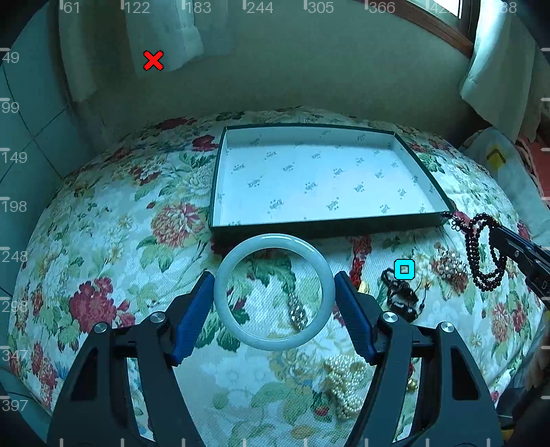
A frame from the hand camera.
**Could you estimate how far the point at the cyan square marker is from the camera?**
about 212 mm

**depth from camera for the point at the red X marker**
about 240 mm

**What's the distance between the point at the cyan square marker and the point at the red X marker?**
about 492 mm

